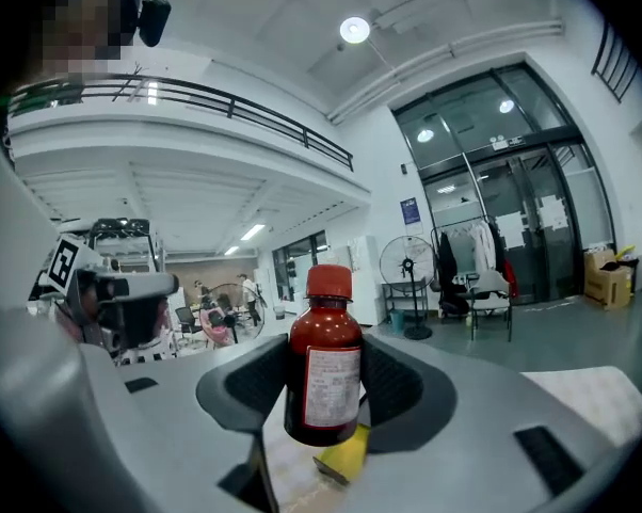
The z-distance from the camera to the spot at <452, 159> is 2.30 m.
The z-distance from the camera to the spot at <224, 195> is 2.55 m.
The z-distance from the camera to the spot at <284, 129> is 2.33 m.
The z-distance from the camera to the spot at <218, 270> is 5.88 m.
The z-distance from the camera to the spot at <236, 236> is 4.36 m.
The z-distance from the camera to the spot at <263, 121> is 2.05 m.
